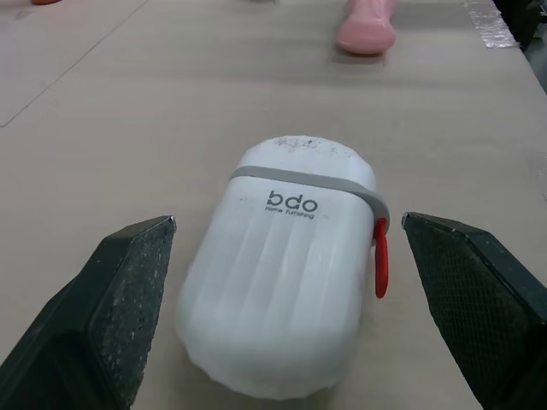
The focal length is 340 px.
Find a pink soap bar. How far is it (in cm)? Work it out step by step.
Location: (367, 33)
Endpoints: (340, 27), (392, 27)
Span in pixels = 392 - 340 = 52 px
True span ≈ 4.2 cm
Depth = focal length · true span / span in pixels = 340 · 4.2 / 52 = 27.5 cm
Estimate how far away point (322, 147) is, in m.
0.15
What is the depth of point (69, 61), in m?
0.30
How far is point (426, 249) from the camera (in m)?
0.09
